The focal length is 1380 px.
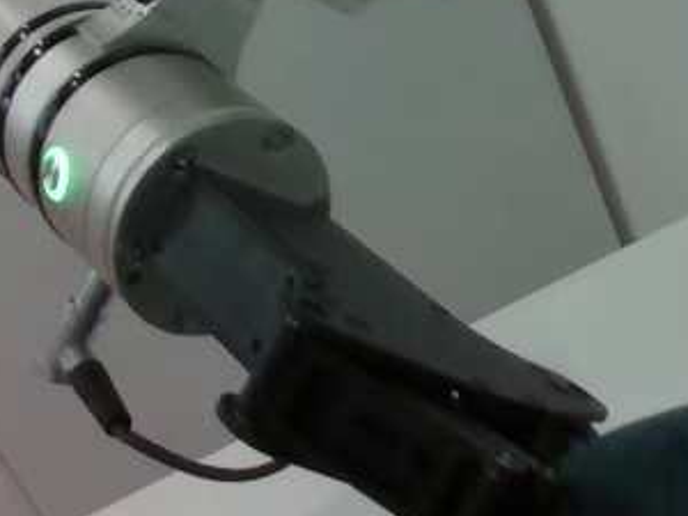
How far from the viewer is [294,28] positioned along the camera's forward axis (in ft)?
4.440

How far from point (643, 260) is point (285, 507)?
0.222m

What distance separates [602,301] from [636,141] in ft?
1.788

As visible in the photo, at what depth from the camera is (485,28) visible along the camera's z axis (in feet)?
4.469

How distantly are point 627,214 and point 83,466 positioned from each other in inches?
25.78

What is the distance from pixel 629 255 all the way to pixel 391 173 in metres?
0.708

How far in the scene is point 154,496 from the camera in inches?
29.36

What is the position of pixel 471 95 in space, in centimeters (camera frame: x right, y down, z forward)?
(12.8, -16.5, 139.2)

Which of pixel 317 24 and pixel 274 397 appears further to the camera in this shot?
pixel 317 24

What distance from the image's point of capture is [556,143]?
55.93 inches

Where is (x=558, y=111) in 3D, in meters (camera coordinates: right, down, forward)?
(0.220, -0.150, 1.407)

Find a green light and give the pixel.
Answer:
(58,175)

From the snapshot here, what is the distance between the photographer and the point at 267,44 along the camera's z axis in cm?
135.9

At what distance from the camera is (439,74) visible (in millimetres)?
1381

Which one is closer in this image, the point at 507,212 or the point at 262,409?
the point at 262,409

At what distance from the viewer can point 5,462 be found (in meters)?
1.547

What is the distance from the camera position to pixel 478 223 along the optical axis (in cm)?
145.9
